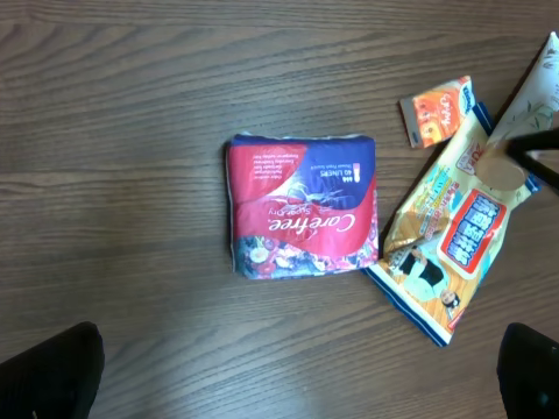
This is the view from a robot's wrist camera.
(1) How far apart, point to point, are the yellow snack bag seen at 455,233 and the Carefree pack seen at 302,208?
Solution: approximately 17.8 cm
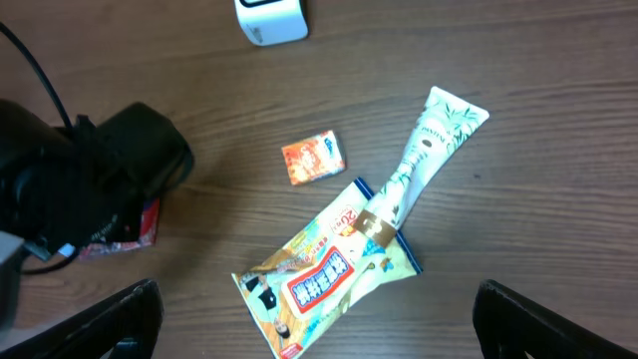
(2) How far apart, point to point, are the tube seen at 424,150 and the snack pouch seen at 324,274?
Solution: approximately 19.0 cm
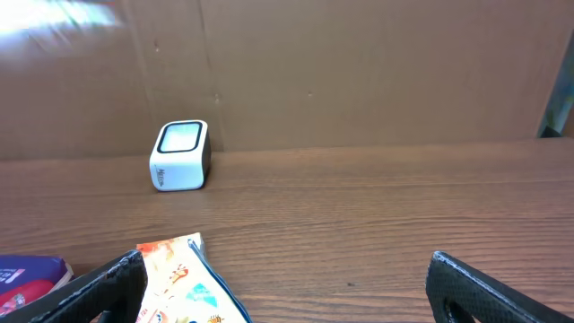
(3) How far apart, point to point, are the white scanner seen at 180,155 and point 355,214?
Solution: approximately 29.7 cm
